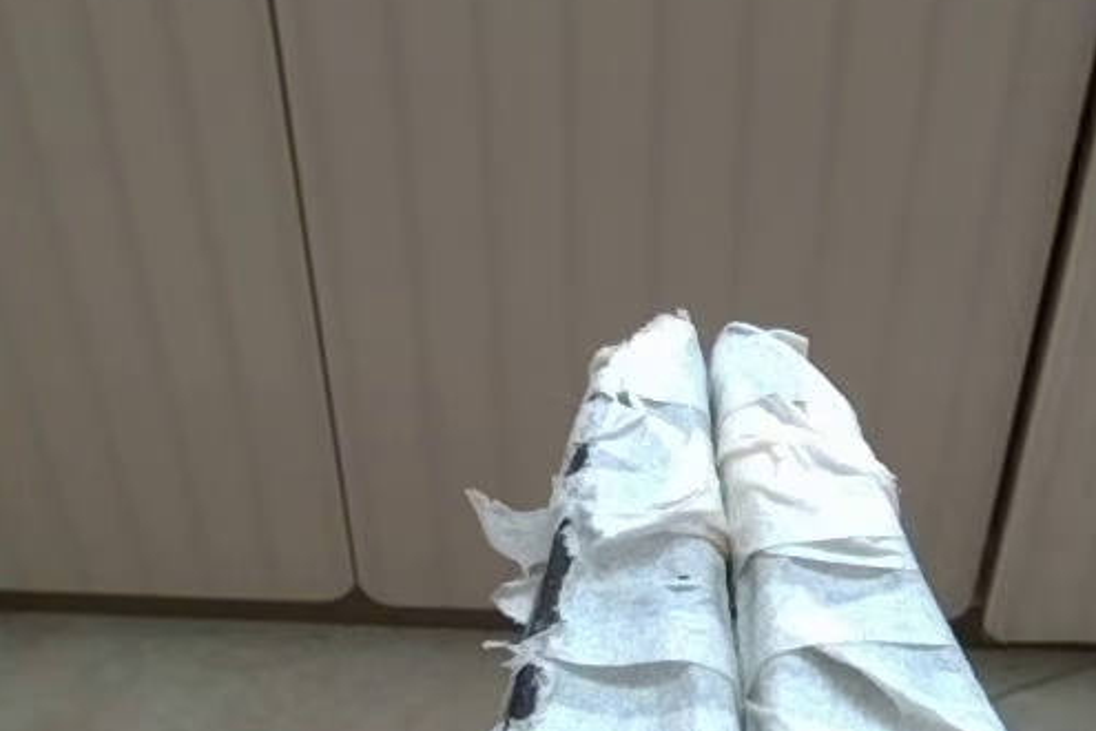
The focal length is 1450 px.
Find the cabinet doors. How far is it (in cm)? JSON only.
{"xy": [696, 91], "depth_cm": 75.9}
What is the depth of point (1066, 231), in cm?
81.3
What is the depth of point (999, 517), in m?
0.950
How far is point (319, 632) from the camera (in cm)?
106.2
